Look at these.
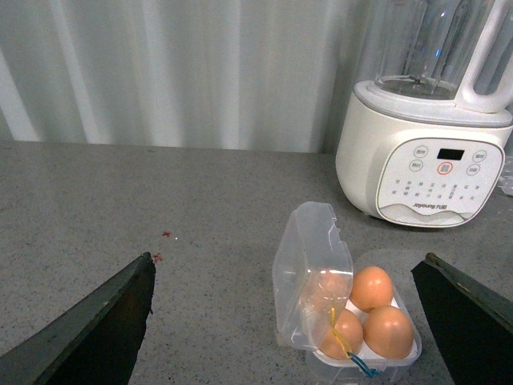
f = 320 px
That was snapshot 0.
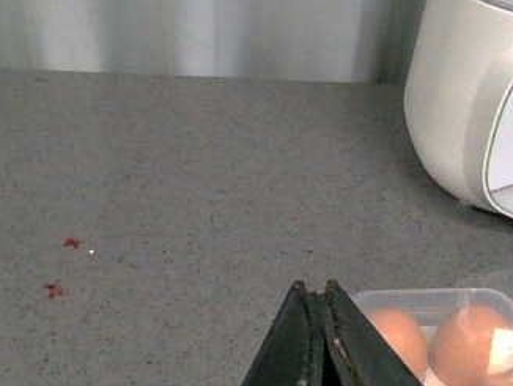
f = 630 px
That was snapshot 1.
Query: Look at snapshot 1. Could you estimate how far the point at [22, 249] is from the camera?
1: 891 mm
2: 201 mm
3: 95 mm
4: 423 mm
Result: 4
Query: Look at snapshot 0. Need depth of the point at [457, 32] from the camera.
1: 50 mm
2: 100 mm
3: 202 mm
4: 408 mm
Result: 4
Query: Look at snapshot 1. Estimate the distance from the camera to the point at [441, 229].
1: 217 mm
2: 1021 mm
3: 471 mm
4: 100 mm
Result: 3
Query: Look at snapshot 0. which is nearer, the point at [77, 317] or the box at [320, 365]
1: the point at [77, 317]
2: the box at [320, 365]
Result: 1
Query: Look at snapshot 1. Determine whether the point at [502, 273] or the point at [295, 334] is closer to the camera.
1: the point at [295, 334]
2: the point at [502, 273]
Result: 1
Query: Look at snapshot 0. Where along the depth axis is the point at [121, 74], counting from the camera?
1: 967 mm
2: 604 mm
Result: 2
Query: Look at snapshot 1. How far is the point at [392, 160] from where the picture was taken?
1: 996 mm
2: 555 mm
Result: 2
